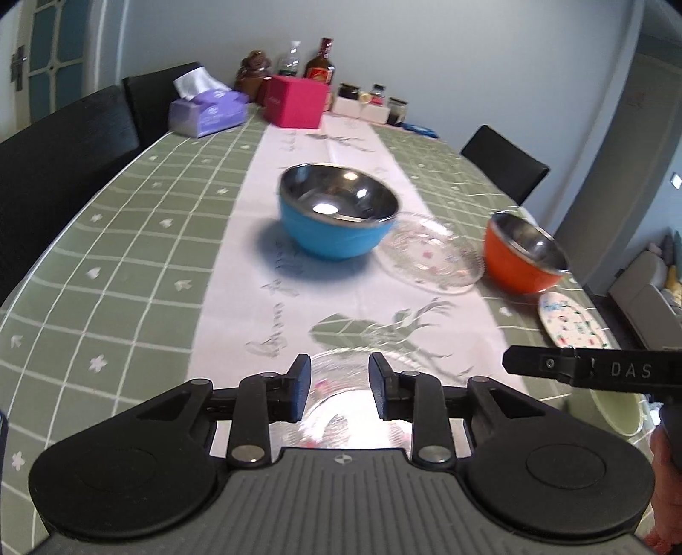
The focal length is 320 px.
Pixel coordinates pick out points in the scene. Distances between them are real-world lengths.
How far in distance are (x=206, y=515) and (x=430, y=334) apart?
0.883 feet

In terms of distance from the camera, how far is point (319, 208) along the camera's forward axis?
0.337 m

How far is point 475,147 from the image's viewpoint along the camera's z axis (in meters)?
0.915

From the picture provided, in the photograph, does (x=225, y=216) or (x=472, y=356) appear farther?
(x=225, y=216)

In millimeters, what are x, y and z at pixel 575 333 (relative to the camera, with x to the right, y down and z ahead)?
(316, 66, 342)

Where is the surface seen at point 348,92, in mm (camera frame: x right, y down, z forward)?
(20, -625, 898)

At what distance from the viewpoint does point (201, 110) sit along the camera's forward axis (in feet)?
1.637

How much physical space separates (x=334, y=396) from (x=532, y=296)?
12.79 inches

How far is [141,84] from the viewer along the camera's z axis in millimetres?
458

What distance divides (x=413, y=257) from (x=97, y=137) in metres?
0.512

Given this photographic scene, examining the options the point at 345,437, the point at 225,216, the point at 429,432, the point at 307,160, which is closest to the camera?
the point at 429,432

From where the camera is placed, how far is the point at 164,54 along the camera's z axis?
0.756 m

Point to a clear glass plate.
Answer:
(337,401)

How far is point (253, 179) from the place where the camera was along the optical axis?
43.4 centimetres

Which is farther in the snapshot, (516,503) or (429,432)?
(429,432)

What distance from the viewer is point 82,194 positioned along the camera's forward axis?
31.4cm

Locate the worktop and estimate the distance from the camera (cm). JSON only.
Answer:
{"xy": [128, 239], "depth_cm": 28.0}

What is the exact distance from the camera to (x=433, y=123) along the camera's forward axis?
1.055 metres

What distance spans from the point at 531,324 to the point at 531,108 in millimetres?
1172
